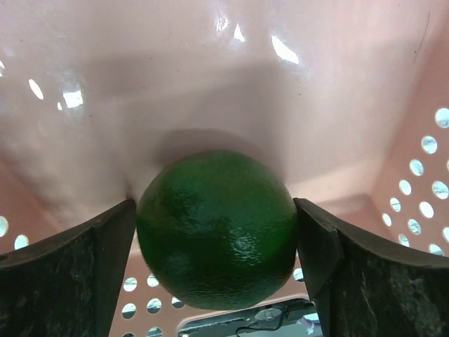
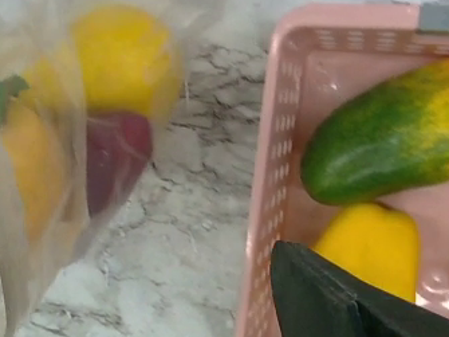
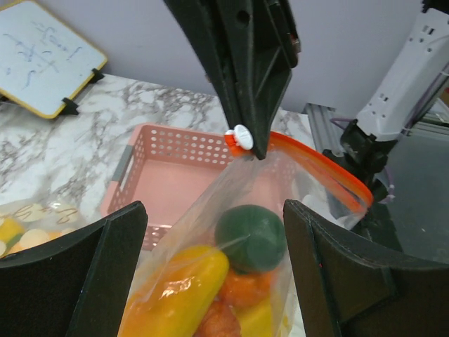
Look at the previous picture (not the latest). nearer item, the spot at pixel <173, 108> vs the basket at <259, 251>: the basket at <259, 251>
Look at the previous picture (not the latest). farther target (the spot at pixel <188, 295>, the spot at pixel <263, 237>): the spot at pixel <188, 295>
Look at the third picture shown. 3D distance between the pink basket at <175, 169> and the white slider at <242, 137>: 389 mm
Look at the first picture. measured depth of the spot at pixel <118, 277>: 122 mm
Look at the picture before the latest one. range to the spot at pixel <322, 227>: 351 mm
